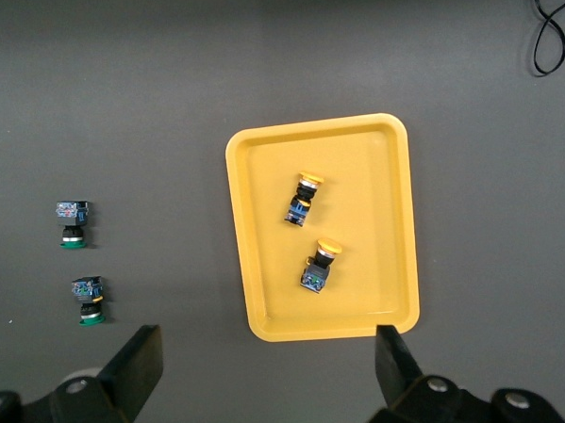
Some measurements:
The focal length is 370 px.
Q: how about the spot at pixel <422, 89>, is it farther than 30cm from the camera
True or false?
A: True.
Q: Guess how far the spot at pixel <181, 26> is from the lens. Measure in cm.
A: I'd say 55.4cm.
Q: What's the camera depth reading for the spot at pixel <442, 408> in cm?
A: Roughly 9.4cm from the viewpoint.
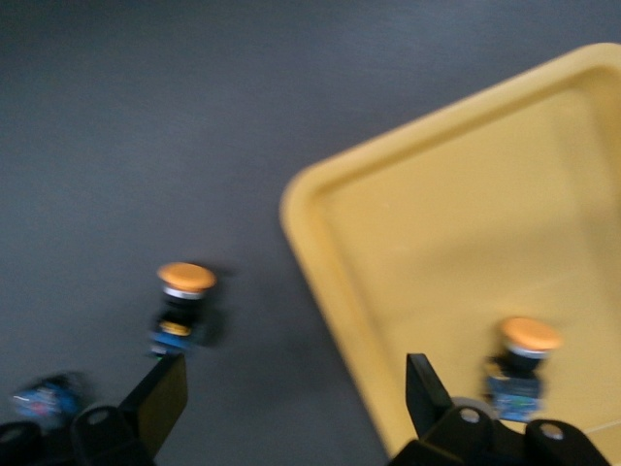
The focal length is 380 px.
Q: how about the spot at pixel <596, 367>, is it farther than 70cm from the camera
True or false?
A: False.
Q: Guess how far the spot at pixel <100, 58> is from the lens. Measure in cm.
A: I'd say 29.1cm.
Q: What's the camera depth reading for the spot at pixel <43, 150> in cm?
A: Roughly 30.9cm from the viewpoint.
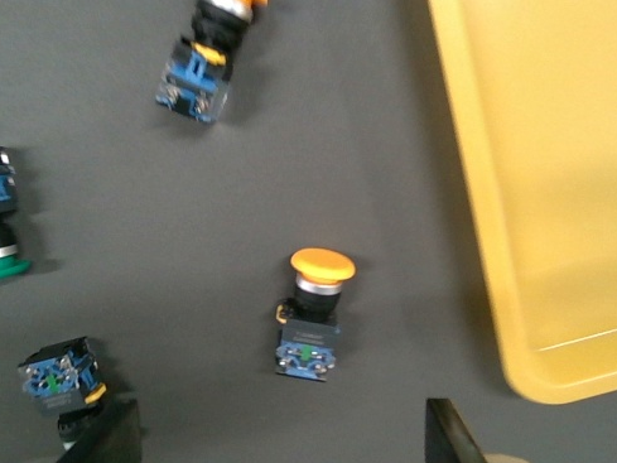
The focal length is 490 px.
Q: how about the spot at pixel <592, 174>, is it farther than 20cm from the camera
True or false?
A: True.
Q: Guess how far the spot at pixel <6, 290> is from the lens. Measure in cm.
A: I'd say 31.7cm.
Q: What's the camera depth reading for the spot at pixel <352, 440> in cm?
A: Roughly 35.0cm from the viewpoint.
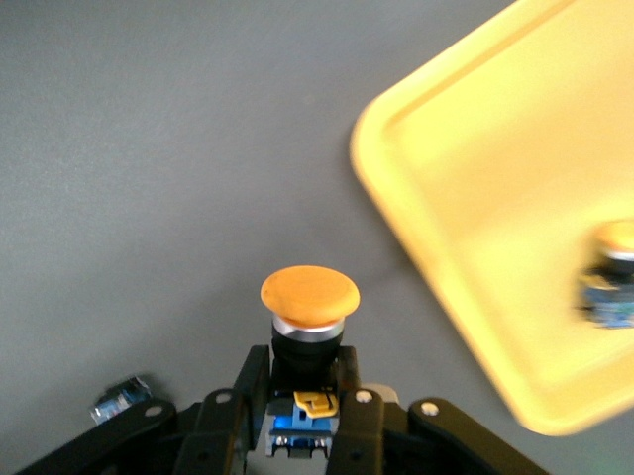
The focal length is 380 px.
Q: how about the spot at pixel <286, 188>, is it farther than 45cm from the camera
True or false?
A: False.
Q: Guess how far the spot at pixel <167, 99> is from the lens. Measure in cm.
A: I'd say 25.4cm.
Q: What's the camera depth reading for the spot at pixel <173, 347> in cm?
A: Roughly 32.8cm from the viewpoint.
